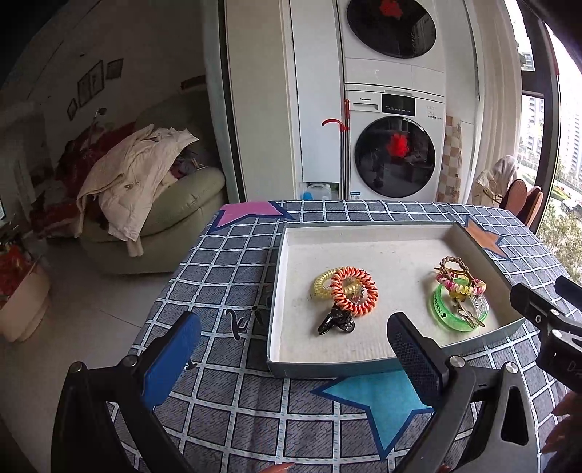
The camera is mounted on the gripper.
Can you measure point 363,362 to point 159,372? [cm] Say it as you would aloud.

Fourteen centimetres.

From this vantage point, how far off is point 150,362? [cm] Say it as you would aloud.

Six centimetres.

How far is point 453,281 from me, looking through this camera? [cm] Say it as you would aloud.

Twenty-one centimetres.

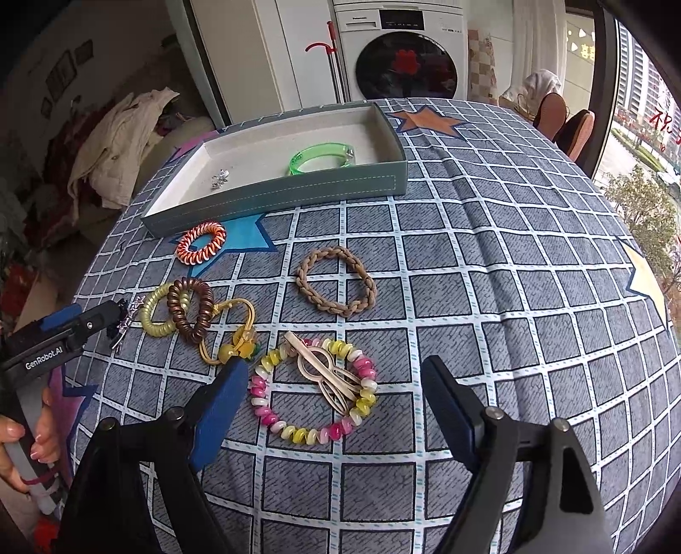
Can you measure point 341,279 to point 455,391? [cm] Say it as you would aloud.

Twelve centimetres.

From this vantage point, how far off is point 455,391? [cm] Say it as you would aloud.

Eight centimetres.

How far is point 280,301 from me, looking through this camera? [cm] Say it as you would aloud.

Eighteen centimetres.

